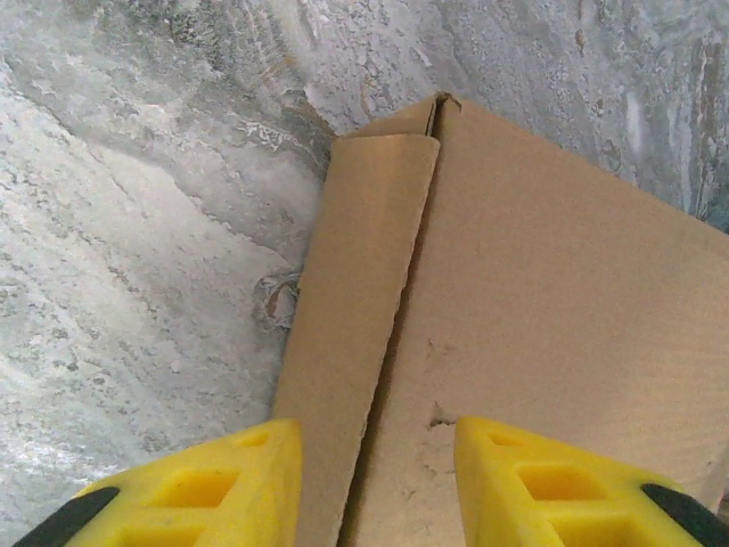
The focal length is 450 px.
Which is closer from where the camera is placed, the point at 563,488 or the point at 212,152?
the point at 563,488

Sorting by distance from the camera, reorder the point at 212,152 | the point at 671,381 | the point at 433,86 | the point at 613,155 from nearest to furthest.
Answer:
the point at 212,152
the point at 433,86
the point at 671,381
the point at 613,155

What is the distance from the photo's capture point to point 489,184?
0.401ft

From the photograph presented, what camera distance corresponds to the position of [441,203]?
0.112 metres

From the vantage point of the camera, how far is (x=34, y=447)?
0.124m

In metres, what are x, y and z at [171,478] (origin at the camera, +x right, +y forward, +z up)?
(-0.031, 0.068, -0.031)

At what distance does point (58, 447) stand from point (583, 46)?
0.260m

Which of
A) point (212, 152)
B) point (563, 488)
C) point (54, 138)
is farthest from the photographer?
point (212, 152)

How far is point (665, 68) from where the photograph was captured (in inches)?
9.76

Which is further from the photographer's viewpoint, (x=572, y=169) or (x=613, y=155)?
(x=613, y=155)

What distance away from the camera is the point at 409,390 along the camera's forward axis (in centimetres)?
11.7

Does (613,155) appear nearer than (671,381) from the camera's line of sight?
No

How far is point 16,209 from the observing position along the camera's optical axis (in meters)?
0.112

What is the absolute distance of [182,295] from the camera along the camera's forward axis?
0.449 ft

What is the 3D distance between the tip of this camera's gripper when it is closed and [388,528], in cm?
5.1

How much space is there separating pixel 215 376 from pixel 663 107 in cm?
27.6

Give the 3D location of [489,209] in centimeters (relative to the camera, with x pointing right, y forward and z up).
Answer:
(3.3, 12.3, 1.8)

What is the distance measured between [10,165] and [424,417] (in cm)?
12.4

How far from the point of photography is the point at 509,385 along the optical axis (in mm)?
138

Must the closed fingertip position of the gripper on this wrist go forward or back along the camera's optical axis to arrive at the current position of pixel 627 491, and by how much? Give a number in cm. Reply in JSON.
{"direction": "back", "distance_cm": 3.2}

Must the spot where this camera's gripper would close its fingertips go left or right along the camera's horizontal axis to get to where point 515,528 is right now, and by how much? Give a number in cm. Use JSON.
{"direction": "right", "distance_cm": 1.7}

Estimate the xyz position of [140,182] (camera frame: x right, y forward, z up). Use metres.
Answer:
(-0.064, 0.125, 0.026)

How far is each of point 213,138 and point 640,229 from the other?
148 millimetres

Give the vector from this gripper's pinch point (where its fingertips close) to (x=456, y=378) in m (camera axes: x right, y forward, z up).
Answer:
(0.023, 0.033, 0.006)

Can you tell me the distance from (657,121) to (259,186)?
0.777ft

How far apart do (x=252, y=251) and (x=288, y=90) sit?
2.06 inches

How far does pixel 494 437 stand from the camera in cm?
8.0
